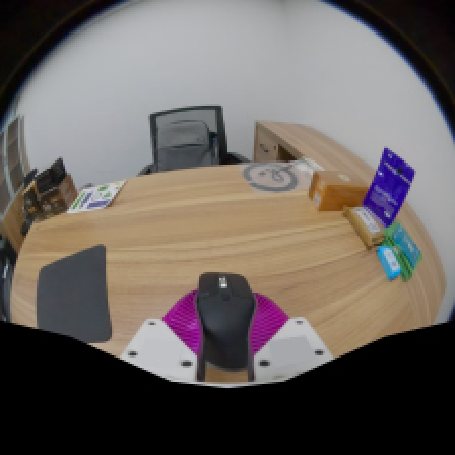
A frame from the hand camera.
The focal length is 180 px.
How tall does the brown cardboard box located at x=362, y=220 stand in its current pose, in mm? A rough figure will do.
34 mm
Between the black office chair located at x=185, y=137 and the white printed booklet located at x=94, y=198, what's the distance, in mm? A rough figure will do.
550 mm
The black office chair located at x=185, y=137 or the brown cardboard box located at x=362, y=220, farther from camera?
The black office chair
